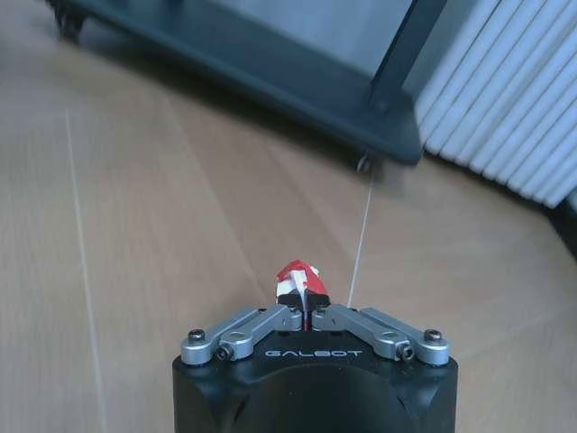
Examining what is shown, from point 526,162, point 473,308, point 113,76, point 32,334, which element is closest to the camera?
point 32,334

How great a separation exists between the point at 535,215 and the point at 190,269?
792 millimetres

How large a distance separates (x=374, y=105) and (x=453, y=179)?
0.267m

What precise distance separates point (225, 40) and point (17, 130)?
36.9cm

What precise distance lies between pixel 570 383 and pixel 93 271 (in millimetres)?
515

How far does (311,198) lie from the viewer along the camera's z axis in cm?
48.9

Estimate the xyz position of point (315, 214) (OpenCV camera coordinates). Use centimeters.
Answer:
(4.2, -0.7, 46.5)

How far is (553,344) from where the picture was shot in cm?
44.4

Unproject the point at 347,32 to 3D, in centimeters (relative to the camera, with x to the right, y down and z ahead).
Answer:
(15.4, -45.6, 84.7)

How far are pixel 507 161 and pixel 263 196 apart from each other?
58.9 centimetres

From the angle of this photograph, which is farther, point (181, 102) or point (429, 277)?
point (181, 102)

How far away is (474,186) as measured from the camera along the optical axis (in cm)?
77.0

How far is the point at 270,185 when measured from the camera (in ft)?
1.558

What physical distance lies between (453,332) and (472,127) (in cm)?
51.1

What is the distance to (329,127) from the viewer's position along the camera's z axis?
527mm

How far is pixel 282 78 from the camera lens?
1.839 feet

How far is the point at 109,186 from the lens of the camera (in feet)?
1.192

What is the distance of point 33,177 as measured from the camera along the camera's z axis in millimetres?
335

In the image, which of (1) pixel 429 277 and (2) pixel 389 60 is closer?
(1) pixel 429 277

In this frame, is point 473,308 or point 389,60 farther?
point 389,60

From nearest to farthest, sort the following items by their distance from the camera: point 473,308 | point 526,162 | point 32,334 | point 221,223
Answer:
point 32,334 → point 221,223 → point 473,308 → point 526,162

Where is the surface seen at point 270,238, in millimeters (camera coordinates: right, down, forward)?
(-16, 21, 396)

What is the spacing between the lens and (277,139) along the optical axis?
585 mm
